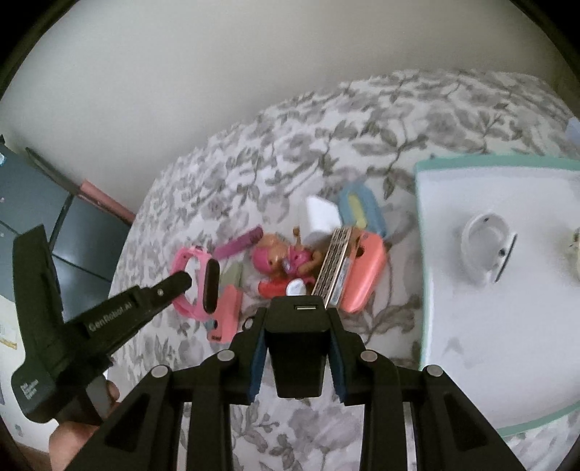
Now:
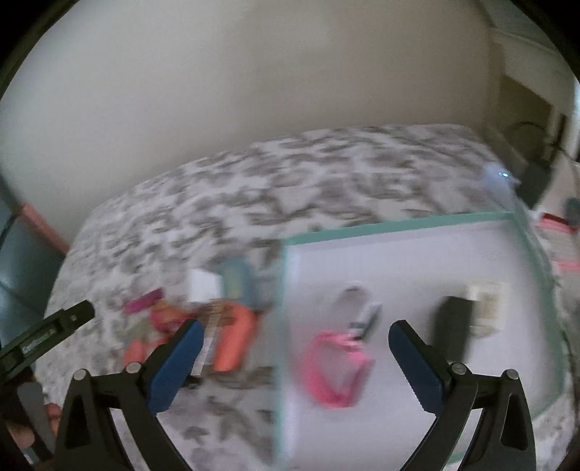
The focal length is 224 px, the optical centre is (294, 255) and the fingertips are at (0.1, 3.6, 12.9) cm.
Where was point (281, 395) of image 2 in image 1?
[427, 324]
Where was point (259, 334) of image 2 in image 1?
[386, 269]
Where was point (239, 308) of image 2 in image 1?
[367, 238]
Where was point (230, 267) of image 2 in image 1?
[351, 195]
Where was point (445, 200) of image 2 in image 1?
[543, 146]
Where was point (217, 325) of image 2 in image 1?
[344, 256]
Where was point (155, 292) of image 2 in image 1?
[253, 231]
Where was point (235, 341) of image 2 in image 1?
[365, 276]
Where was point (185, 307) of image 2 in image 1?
[303, 239]
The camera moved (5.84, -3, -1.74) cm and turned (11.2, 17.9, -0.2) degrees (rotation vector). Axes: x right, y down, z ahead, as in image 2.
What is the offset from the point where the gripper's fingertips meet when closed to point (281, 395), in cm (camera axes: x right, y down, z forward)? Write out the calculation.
In image 1: (427, 324)
Lens distortion: too large to triangulate
Depth by eye: about 15.5 cm
Right of the camera: about -1.0 cm
Down from the camera: about 11.3 cm
From the fingertips = (right, down, depth) - fingertips = (-1.0, 11.3, 15.5) - (0.1, 3.6, 12.9) = (-1.1, 7.7, 2.6) cm
Between the fingers? no
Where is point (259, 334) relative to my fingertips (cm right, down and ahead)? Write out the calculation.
In image 1: (386, 269)
Lens distortion: too large to triangulate
Depth by eye: about 21.4 cm
Right of the camera: about -3.5 cm
Down from the camera: about 7.9 cm
From the fingertips = (right, down, depth) - fingertips = (-3.5, 7.9, 21.4) - (0.1, 3.6, 12.9) = (-3.6, 4.3, 8.5) cm
Between the fingers? no
